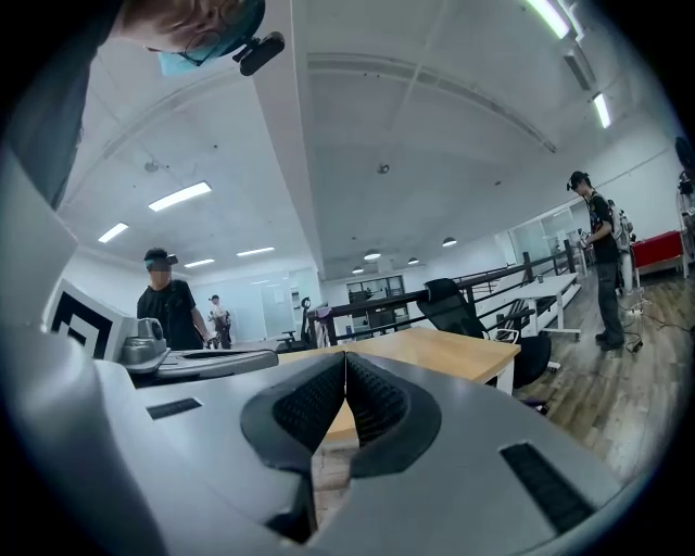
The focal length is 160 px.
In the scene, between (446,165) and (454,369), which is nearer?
(454,369)

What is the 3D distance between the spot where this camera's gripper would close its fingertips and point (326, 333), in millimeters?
1229

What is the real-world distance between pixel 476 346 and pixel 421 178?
12.779 ft

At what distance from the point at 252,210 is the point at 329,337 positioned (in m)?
3.88

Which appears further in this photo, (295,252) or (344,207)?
(295,252)

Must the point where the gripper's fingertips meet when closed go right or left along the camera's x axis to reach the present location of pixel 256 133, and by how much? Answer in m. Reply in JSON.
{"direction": "left", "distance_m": 1.342}

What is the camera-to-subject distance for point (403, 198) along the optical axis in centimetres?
400.3

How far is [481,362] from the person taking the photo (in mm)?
452

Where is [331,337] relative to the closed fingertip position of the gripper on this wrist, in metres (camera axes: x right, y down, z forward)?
(-0.126, 0.435, 1.099)

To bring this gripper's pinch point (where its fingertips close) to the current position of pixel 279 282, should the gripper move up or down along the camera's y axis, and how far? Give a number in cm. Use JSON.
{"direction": "down", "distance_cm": 25.7}

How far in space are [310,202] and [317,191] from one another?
1.96 meters

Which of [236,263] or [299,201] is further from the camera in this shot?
[236,263]

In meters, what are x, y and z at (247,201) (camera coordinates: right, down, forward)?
(-2.337, -1.664, 3.213)

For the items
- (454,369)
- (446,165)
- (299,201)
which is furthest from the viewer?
(446,165)

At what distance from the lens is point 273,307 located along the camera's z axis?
5168 mm

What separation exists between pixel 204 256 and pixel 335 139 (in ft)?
18.80

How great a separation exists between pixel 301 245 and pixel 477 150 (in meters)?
5.63

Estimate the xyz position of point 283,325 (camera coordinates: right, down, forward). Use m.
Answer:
(-2.168, 1.713, 5.100)

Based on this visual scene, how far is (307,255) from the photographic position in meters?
5.71

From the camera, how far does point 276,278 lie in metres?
5.41

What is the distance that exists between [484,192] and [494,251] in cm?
179.2

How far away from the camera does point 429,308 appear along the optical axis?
114.8 cm

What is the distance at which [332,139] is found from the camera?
7.068 feet

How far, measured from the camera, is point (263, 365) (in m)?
0.12

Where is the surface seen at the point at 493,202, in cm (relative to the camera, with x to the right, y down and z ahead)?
(440.1, -217.7, 377.3)

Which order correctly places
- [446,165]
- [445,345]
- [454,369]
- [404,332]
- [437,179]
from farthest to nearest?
[437,179], [446,165], [404,332], [445,345], [454,369]

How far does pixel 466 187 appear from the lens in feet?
11.68
